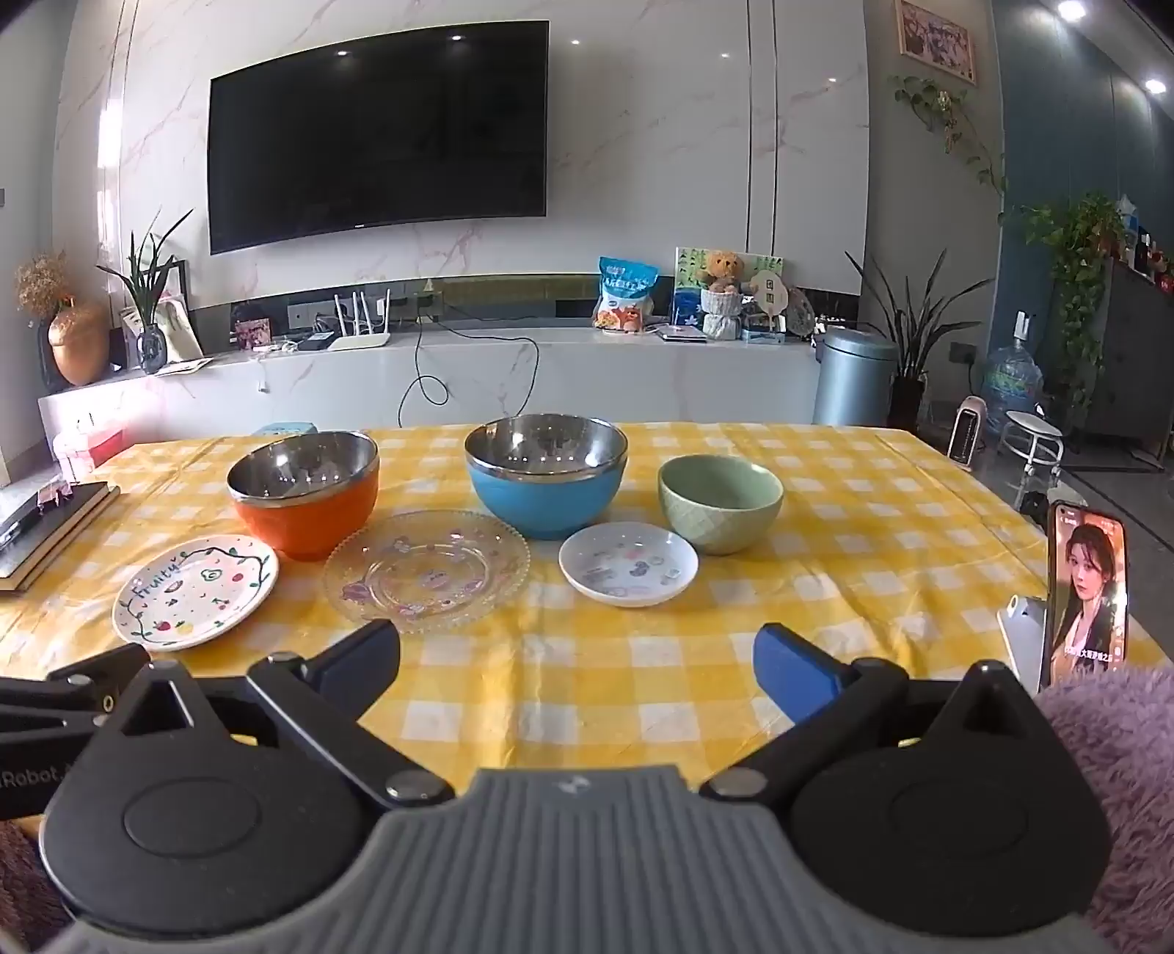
need width of the blue bowl
(in centimeters)
My estimate is 10.8 centimetres.
Find the distance between the blue bowl and the camera. (in centimeters)
It's 36.2 centimetres away.
